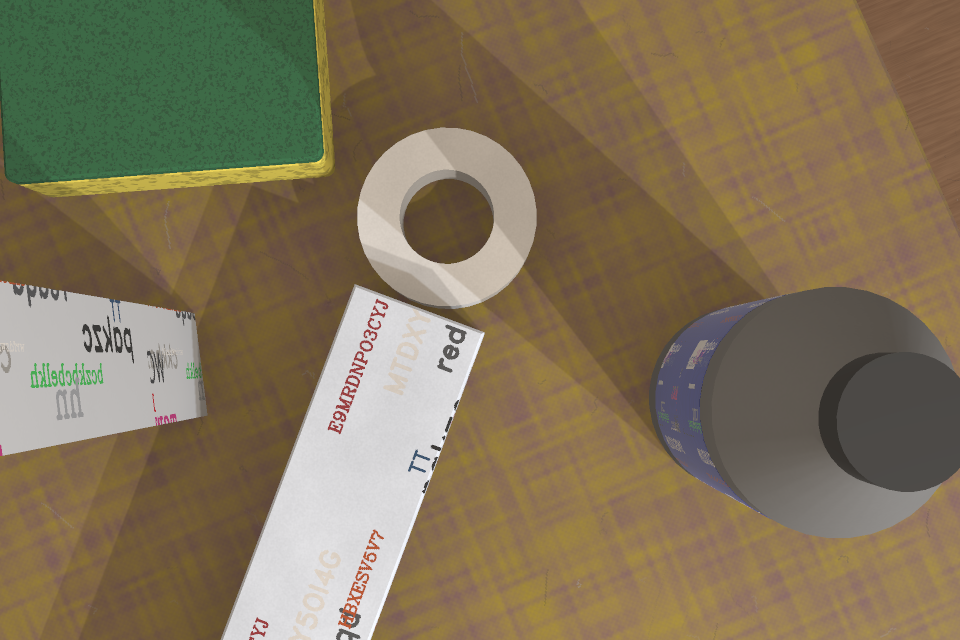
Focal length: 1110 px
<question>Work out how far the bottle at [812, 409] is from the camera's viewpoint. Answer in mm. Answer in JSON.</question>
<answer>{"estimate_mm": 257}</answer>
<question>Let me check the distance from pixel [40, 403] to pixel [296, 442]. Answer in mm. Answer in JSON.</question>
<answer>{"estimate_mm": 116}</answer>
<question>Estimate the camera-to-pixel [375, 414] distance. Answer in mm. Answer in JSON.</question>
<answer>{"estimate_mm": 353}</answer>
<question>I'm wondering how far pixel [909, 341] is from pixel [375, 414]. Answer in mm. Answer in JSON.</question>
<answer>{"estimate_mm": 163}</answer>
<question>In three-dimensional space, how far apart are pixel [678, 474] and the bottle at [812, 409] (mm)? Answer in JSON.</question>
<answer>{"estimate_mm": 137}</answer>
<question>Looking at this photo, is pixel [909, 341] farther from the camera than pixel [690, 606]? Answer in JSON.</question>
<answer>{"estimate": false}</answer>
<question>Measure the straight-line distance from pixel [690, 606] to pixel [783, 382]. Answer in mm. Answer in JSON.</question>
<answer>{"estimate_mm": 149}</answer>
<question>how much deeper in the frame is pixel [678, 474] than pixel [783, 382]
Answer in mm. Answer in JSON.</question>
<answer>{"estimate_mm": 124}</answer>
